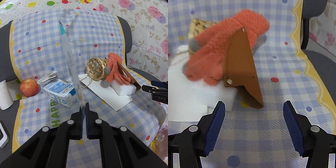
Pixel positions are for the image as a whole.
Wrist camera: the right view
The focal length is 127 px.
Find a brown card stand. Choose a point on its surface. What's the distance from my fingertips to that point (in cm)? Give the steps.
Where the fingertips would meet: at (254, 107), depth ≈ 12.9 cm
Brown card stand: at (244, 68), depth ≈ 18.4 cm
Forward = object depth - fingertip depth = 18.4 - 12.9 = 5.5 cm
Right of the fingertips ≈ -1.4 cm
Down from the fingertips ≈ -4.3 cm
Straight-line distance = √(forward² + right² + down²) = √(5.5² + (-1.4)² + (-4.3)²) = 7.1 cm
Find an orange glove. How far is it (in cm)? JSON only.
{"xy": [228, 41], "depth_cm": 20.8}
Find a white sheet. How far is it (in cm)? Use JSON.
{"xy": [176, 105], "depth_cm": 16.4}
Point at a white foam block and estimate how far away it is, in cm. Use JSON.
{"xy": [211, 95], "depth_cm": 16.5}
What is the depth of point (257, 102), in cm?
17.2
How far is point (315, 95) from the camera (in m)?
0.203
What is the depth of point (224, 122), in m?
0.160
